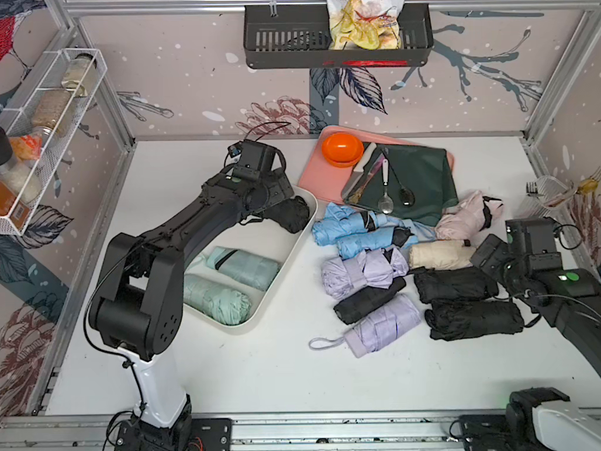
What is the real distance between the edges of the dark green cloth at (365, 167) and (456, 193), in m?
0.240
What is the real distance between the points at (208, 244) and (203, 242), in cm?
1.5
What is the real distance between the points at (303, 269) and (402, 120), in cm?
54.6
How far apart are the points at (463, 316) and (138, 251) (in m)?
0.636
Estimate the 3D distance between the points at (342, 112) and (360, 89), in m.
0.087
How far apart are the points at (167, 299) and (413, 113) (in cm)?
94.3
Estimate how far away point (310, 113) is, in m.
1.235
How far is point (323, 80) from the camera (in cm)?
115.7
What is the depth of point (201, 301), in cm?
86.8
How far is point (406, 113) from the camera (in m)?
1.237
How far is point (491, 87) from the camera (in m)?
1.189
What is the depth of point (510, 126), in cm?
126.2
